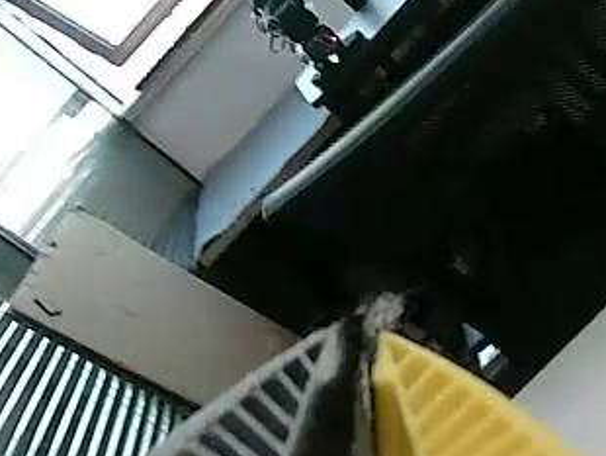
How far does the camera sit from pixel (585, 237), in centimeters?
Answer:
roughly 66.2 cm
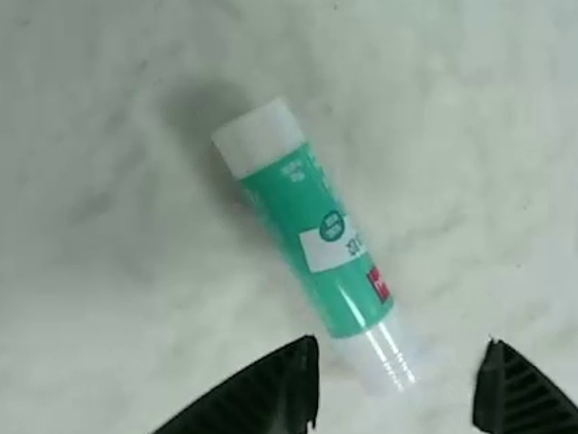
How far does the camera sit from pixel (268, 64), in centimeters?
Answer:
roughly 15.3 cm
